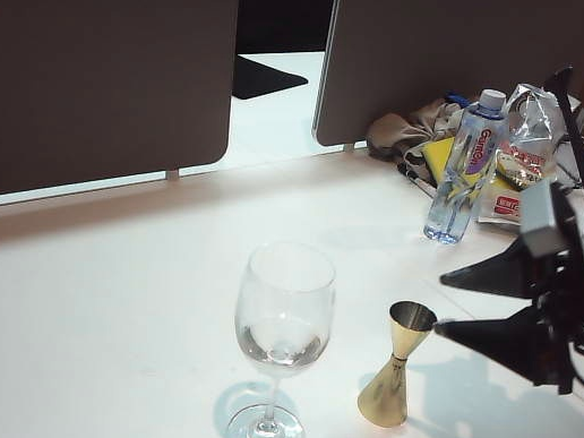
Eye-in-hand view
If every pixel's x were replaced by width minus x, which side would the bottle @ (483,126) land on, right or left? left
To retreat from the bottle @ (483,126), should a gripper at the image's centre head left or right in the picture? left
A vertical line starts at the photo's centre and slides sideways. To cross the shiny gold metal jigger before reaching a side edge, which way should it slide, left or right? right
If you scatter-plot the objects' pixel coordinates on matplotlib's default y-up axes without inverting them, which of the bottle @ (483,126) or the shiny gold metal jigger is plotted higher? the shiny gold metal jigger
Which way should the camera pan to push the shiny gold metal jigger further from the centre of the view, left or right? left
